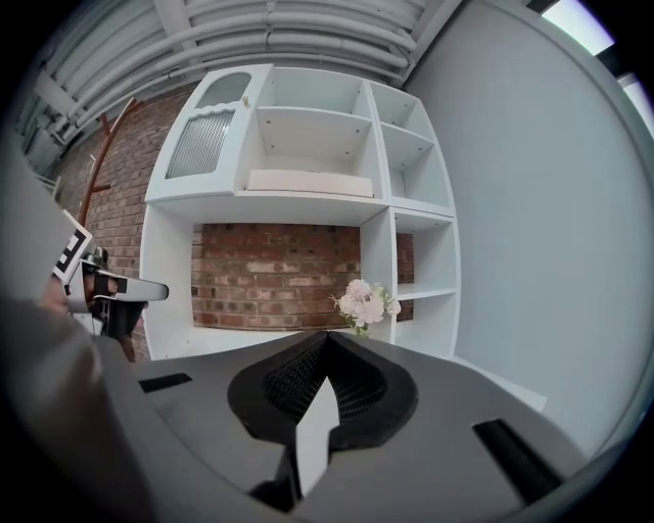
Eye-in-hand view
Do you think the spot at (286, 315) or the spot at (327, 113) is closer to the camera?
the spot at (327, 113)

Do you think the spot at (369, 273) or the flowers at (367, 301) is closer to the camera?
the flowers at (367, 301)

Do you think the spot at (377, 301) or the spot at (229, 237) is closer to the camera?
the spot at (377, 301)

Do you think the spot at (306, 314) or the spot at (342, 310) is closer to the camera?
the spot at (342, 310)

